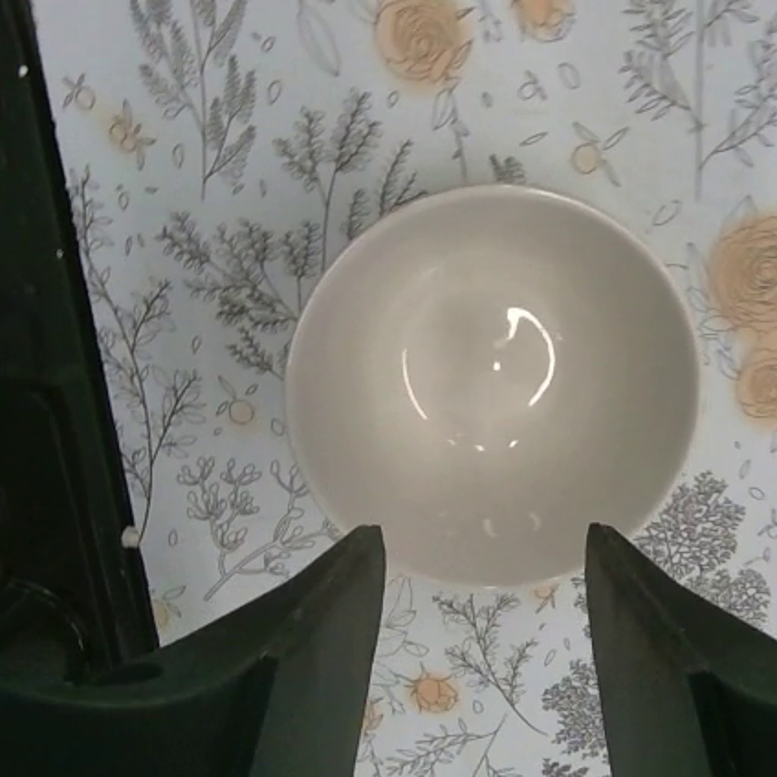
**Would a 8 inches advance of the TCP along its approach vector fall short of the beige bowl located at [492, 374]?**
no

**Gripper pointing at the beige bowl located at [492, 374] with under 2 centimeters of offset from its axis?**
no

